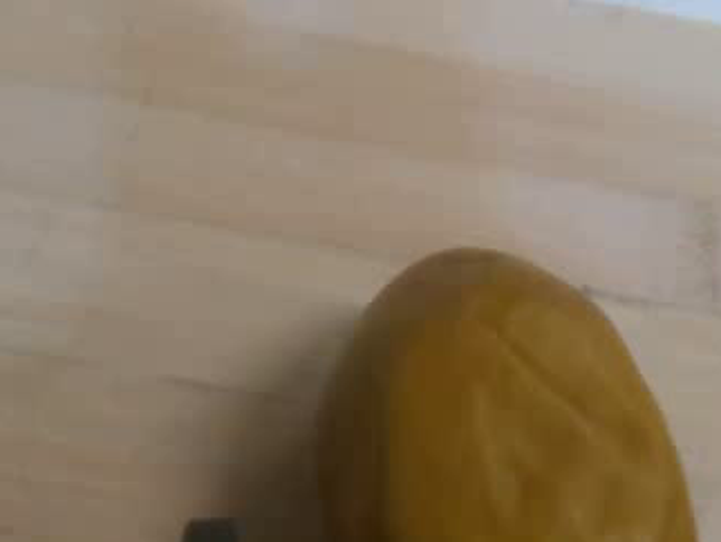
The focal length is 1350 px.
Q: Give me the range from the camera to the surface at x=97, y=323. A rough figure will do. Say it as you would aloud.
A: Twenty-four centimetres
Q: Need to know the nearer one: the surface at x=83, y=422 or the surface at x=719, y=296.
A: The surface at x=83, y=422
Q: Is it the case that the surface at x=619, y=444 lies farther from the camera than the surface at x=148, y=3?
A: No
